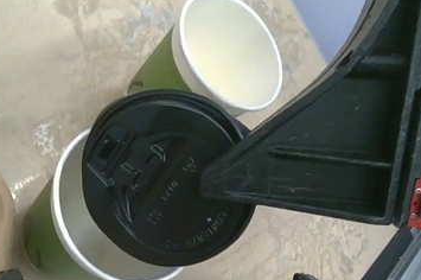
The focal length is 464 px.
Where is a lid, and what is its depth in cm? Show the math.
Pixel: (163, 176)
Endpoints: (158, 90), (174, 266)
Size in pixels = sqrt((174 - 158)**2 + (266 - 90)**2) = 177 px
Physical size ~ 7.7 cm
Distance from the camera = focal length * physical size / size in pixels = 464 * 7.7 / 177 = 20.2 cm
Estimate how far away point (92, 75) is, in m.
0.375
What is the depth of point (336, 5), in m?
0.581
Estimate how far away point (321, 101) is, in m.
0.175
